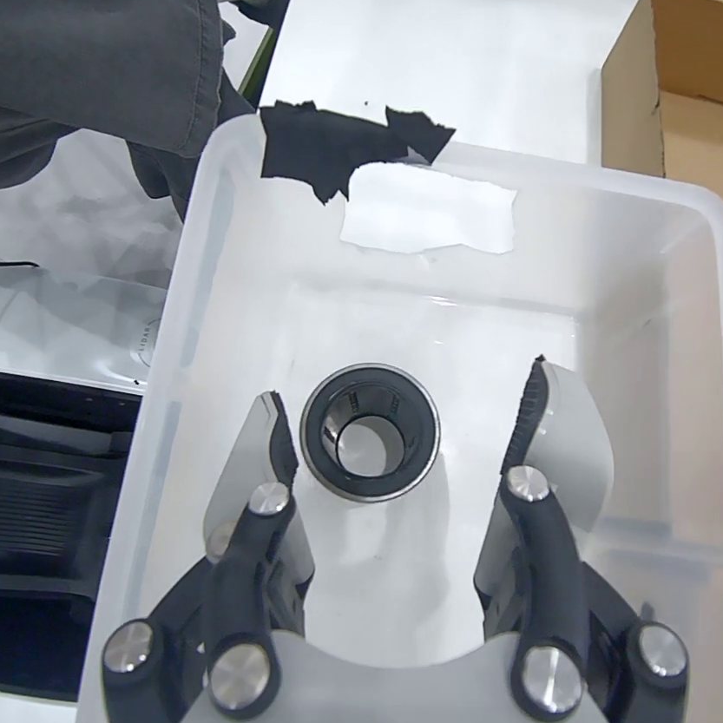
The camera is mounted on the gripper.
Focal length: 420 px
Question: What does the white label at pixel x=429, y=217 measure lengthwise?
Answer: 7.1 cm

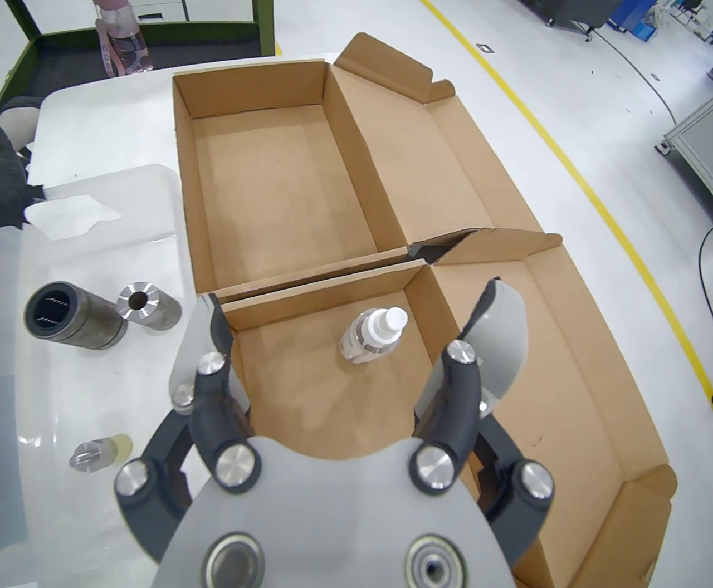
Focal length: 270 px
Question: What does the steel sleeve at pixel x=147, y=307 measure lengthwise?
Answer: 6.0 cm

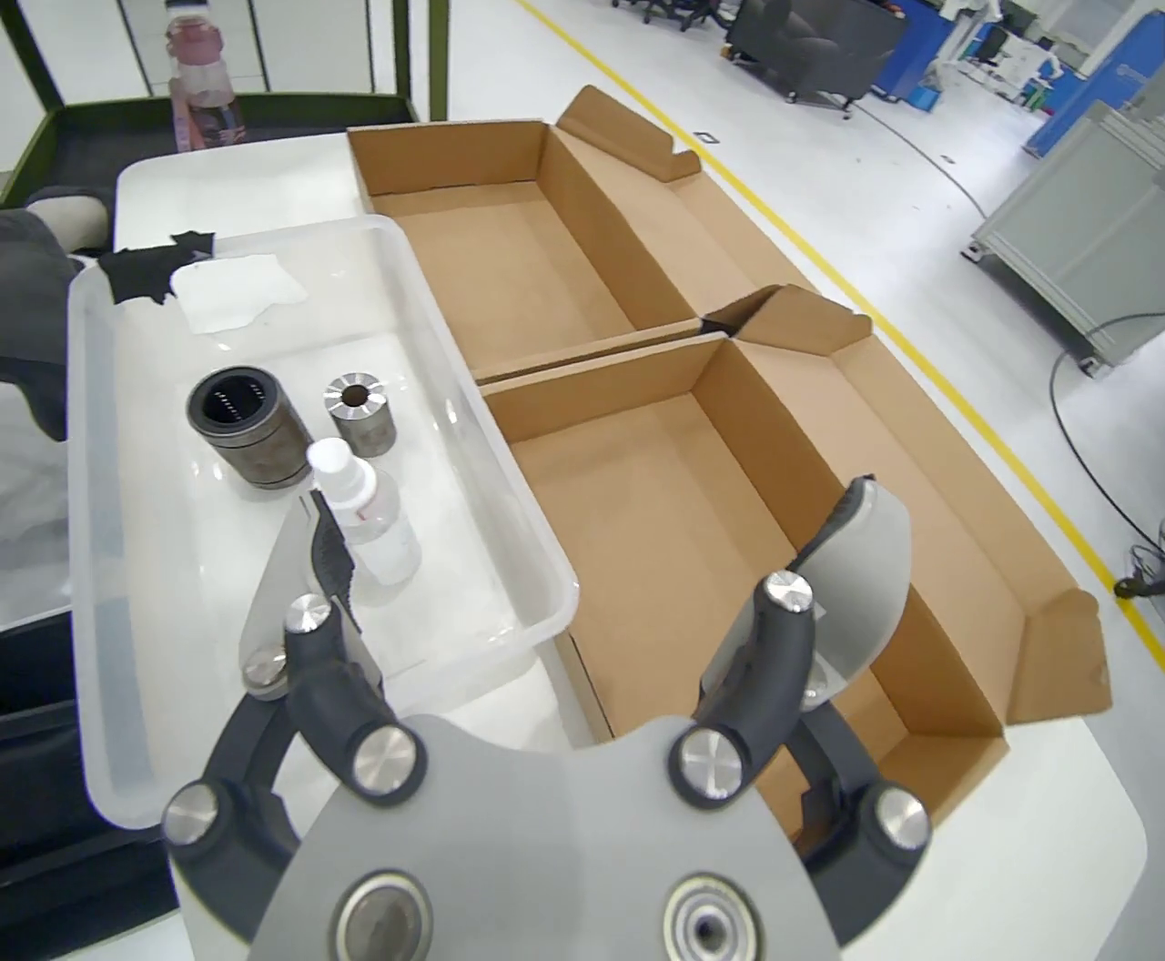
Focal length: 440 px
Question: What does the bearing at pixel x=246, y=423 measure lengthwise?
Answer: 8.2 cm

